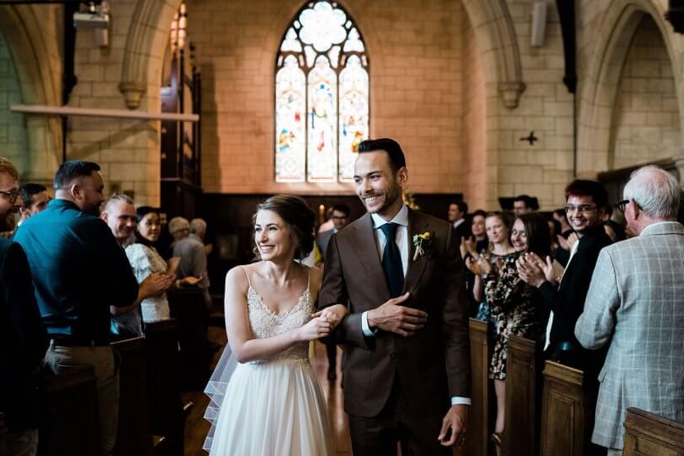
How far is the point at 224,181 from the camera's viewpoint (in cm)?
1491

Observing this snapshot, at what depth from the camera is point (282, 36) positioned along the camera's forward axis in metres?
15.1

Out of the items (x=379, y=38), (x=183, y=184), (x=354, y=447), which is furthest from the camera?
(x=379, y=38)

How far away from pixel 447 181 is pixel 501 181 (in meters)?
4.53

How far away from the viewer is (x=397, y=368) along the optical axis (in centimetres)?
239

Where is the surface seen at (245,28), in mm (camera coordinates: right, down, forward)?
(-1781, -3681, 14956)

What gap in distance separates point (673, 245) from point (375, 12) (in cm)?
1317

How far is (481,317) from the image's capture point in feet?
16.2

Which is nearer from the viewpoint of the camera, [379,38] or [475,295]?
[475,295]

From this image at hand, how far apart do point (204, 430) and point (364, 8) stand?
1097 cm

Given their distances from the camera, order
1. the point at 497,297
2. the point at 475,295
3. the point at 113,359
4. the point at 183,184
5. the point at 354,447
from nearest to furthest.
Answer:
the point at 354,447
the point at 113,359
the point at 497,297
the point at 475,295
the point at 183,184

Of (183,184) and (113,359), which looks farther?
(183,184)

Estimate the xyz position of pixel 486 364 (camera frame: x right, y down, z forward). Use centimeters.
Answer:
(79, 75, 446)

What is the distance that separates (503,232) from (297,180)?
414 inches

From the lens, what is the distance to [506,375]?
4.13 metres

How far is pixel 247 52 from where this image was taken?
49.1ft

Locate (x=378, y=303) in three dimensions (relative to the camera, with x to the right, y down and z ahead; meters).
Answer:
(0.11, 0.22, 2.43)

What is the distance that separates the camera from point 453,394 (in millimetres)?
2383

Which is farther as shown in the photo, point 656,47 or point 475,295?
point 656,47

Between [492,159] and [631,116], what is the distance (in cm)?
181

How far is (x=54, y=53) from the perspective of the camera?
32.4ft

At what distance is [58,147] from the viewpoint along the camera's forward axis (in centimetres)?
1003

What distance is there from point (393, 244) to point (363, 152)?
0.98 feet
